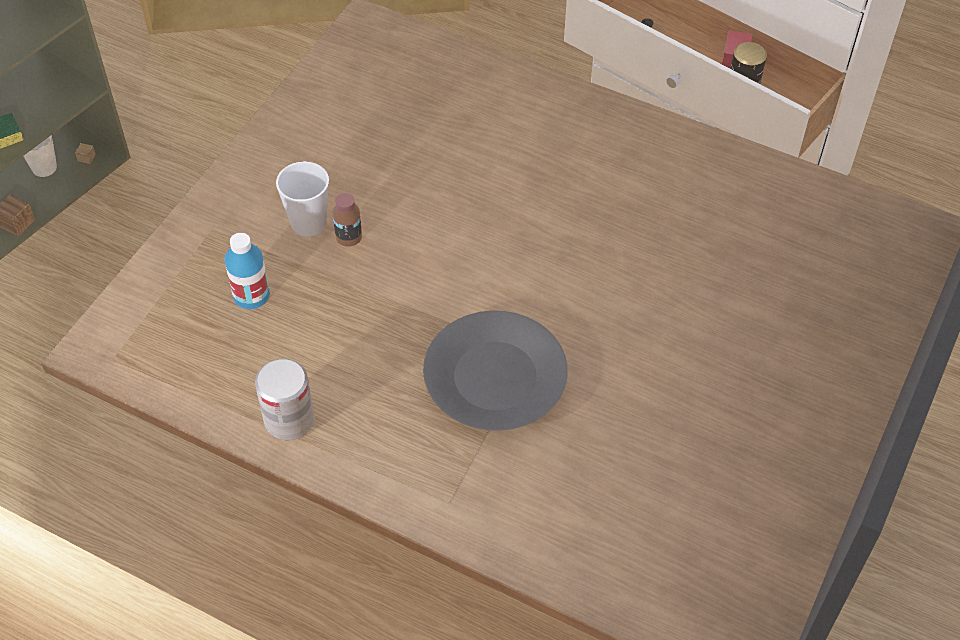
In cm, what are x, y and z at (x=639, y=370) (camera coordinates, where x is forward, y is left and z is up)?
(209.2, -24.1, -7.6)

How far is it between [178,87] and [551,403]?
1.691 meters

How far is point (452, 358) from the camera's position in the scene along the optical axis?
2093 mm

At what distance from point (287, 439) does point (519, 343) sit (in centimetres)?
38.0

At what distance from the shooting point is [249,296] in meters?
2.128

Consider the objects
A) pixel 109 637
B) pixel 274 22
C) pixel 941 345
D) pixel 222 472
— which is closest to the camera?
pixel 941 345

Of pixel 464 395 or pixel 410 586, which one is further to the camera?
pixel 410 586

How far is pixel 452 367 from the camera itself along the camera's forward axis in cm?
208.6

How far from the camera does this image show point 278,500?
105.51 inches

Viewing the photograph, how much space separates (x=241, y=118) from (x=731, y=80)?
3.912 feet

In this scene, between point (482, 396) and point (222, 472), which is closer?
point (482, 396)

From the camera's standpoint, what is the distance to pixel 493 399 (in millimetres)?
2054

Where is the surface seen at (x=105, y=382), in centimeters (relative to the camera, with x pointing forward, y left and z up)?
(207.5, 56.1, -9.4)

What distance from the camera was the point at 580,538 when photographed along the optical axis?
192.6 centimetres

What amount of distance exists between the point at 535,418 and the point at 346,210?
0.454 metres

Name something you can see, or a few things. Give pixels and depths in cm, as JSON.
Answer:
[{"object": "plate", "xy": [495, 370], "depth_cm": 208.4}, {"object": "can", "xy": [285, 399], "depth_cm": 192.9}]

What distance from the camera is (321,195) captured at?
2.165 metres

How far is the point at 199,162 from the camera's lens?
3194mm
